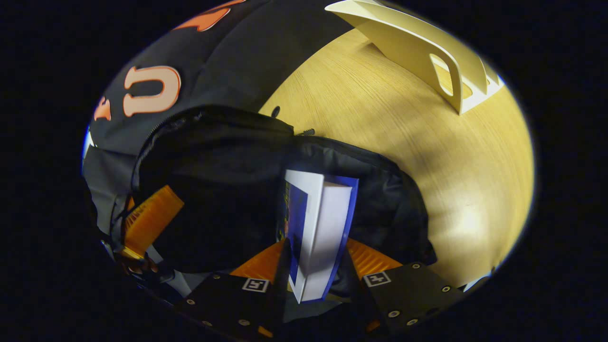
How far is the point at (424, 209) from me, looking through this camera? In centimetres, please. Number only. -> 15.6
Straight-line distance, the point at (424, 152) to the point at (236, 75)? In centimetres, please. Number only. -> 57.8
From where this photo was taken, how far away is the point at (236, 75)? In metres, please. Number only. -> 0.378
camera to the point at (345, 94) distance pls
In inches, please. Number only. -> 11.0
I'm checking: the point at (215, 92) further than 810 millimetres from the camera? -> No
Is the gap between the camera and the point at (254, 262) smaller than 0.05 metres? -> No
